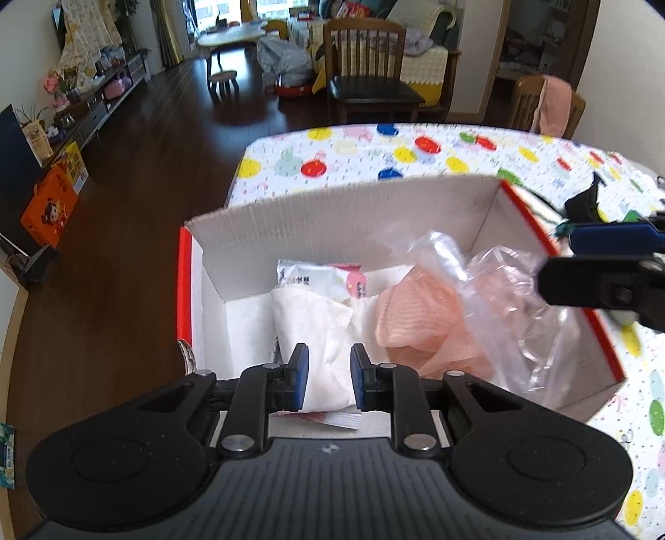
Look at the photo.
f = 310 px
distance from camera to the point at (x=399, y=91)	1.3 metres
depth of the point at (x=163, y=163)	1.7 metres
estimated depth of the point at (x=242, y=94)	2.3 metres
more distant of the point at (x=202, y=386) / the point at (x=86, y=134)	The point at (x=86, y=134)
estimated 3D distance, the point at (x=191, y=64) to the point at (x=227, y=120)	2.2 metres
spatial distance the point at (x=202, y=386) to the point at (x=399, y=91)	1.6 metres
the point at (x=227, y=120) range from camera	2.0 metres
